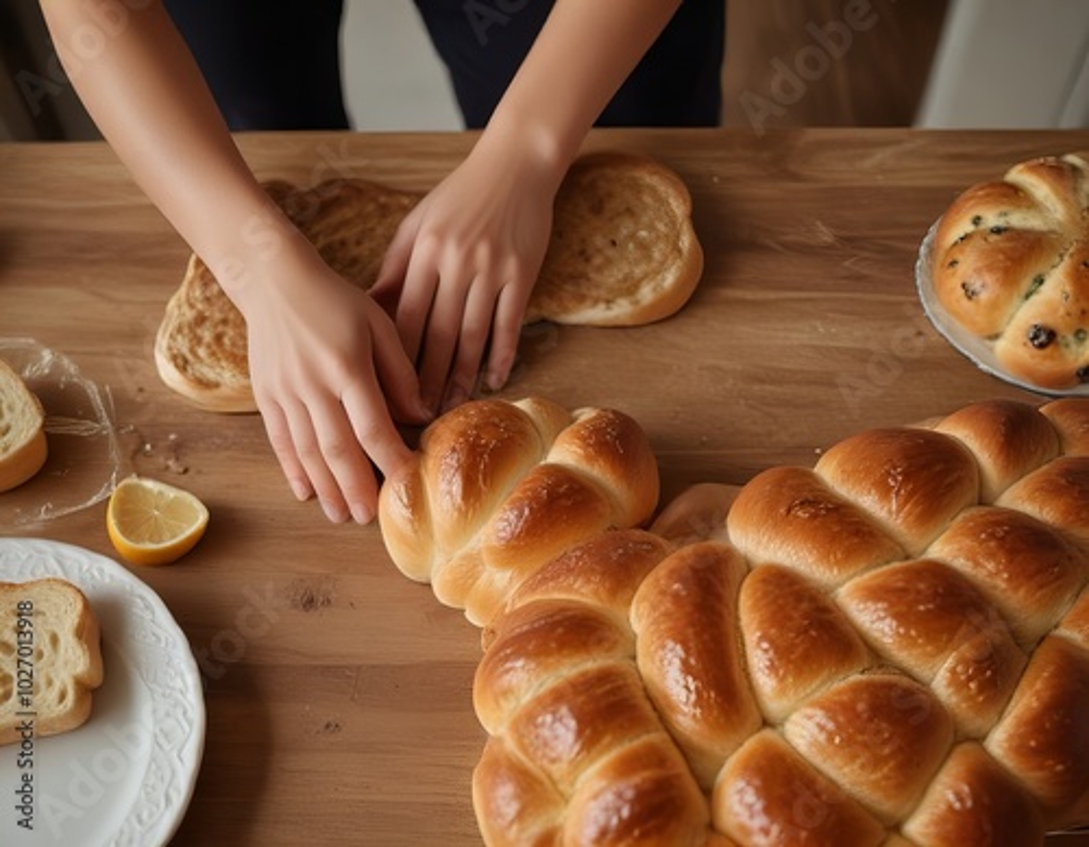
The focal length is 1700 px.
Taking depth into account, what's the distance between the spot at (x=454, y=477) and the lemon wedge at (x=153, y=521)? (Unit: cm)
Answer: 19.5cm
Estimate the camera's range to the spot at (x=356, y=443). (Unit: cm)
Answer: 102.9cm
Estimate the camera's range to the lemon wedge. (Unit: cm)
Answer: 103.0cm
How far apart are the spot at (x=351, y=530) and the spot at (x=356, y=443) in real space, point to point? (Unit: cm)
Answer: 5.4cm
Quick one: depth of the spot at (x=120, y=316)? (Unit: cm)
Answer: 114.7cm
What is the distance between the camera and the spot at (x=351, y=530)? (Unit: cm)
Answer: 103.9cm
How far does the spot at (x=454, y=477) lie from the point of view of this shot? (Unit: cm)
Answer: 97.6cm
